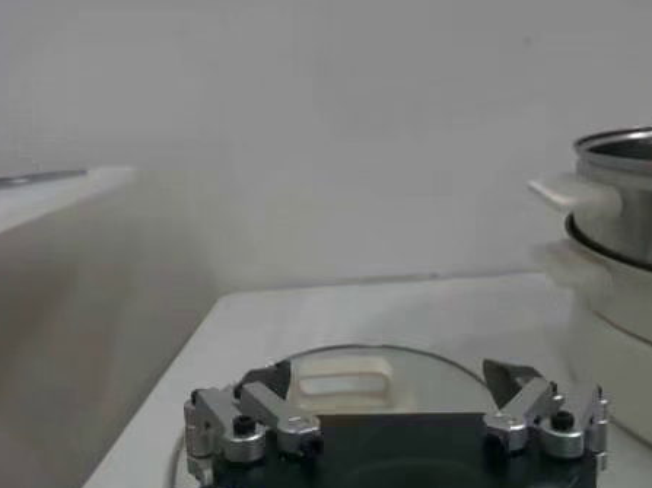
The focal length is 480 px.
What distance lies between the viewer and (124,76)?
2.159 ft

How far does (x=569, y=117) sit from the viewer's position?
63.0 centimetres

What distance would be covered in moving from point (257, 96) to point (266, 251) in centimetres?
22.0

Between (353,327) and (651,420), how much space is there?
335 millimetres

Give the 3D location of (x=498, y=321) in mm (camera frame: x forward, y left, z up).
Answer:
(564, -209, -93)

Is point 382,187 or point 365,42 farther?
point 382,187

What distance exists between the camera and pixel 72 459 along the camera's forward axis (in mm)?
882

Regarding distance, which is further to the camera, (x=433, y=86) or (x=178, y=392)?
(x=433, y=86)

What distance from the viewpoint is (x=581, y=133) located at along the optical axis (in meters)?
0.64

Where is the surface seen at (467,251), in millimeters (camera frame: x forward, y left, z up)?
(701, -212, -11)

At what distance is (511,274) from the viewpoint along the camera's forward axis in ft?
2.28

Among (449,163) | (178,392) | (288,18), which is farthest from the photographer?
(449,163)

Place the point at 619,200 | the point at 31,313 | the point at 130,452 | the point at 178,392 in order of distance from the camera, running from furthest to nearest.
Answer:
the point at 31,313 > the point at 178,392 > the point at 130,452 > the point at 619,200

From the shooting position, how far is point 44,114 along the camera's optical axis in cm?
68.3

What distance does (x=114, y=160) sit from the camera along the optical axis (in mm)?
696

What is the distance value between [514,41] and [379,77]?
17.8 cm

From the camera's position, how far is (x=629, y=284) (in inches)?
12.71

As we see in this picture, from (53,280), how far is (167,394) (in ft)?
1.27

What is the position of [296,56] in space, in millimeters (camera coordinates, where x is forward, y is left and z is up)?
(632, 37, 244)

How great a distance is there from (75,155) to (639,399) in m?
0.73

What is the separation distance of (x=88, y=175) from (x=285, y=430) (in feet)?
1.71

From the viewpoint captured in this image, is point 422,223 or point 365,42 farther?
point 422,223

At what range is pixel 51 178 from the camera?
568 millimetres
